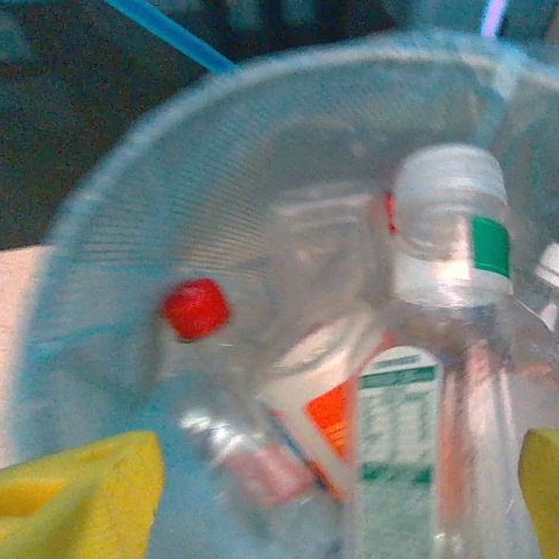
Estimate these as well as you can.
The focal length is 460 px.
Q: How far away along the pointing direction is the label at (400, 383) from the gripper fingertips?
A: about 36 millimeters
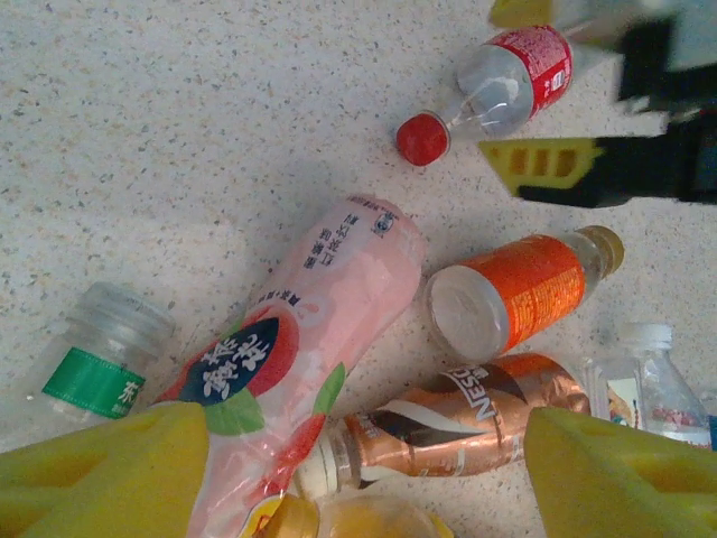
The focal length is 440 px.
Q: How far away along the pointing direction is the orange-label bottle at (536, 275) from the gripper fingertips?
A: about 153 millimeters
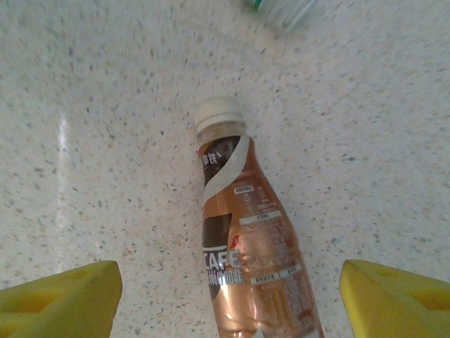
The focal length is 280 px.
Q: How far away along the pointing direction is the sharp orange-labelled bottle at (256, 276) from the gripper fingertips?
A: about 35 millimeters
